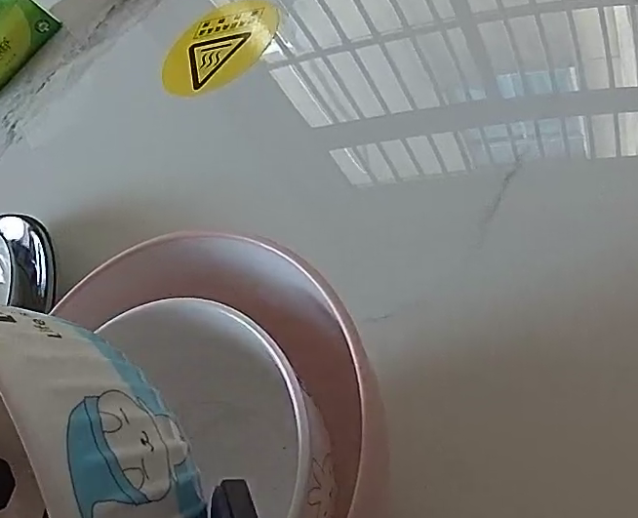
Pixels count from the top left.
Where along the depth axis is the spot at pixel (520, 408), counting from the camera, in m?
Somewhere near 0.202 meters.
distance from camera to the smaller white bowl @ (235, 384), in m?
0.171 meters from the camera.
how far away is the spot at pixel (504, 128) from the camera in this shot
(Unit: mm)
The depth is 264 millimeters.
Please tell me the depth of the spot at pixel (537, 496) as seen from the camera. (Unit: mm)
That's 183 millimeters.
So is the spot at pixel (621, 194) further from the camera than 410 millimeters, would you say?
no
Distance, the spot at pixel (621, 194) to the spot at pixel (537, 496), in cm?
Somewhere around 12.1 centimeters.
